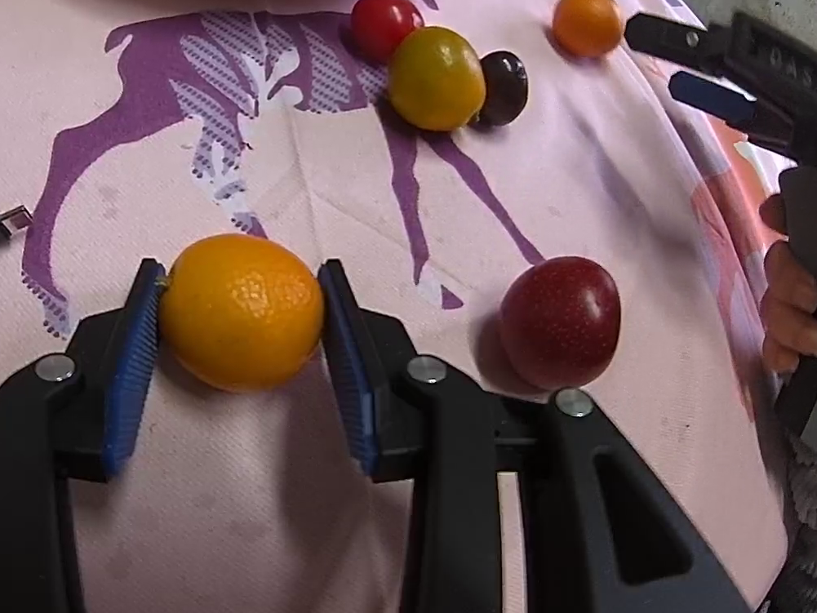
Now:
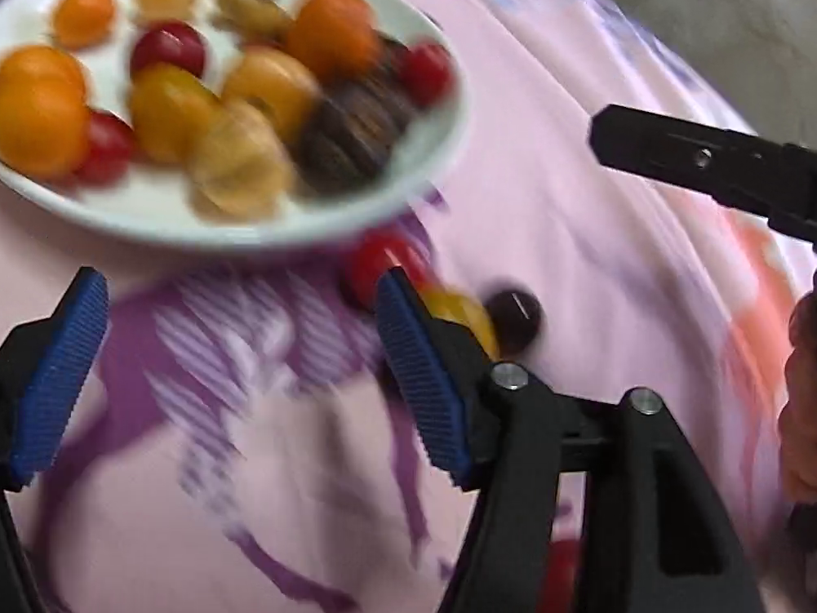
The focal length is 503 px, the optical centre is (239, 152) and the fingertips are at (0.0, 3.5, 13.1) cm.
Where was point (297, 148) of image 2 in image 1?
out of view
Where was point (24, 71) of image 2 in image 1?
out of view
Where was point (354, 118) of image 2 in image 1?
out of view
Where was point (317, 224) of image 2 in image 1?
out of view
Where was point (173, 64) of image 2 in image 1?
out of view
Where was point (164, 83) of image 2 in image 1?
out of view
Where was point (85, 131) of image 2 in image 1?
out of view
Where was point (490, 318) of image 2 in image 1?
[482, 72]
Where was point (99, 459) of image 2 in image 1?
[115, 148]
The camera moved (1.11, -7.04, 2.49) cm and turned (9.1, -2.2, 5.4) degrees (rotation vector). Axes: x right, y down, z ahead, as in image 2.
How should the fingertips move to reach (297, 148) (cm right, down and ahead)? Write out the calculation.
Match in image 1: out of view, so can't triangulate
Depth ≈ 19.4 cm
Right of the camera = (x − centre x) × depth ÷ focal length = (297 − 239) × 19.4 ÷ 503 = 2.2 cm
Down from the camera = (y − centre y) × depth ÷ focal length = (148 − 152) × 19.4 ÷ 503 = -0.2 cm
From the fingertips = (right, down, depth) − fingertips = (2.2, -0.2, 19.4) − (0.0, 3.5, 13.1) = (2.2, -3.7, 6.3) cm
Would closing now pinch that exact spot? no
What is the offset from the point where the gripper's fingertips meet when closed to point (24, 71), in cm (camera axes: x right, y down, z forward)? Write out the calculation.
Match in image 1: out of view, so can't triangulate
Depth ≈ 18.9 cm
Right of the camera ≈ -8.7 cm
Down from the camera ≈ -3.3 cm
From the fingertips = (right, down, depth) − fingertips = (-8.7, -3.3, 18.9) − (0.0, 3.5, 13.1) = (-8.7, -6.8, 5.8) cm
Would closing now pinch that exact spot? no
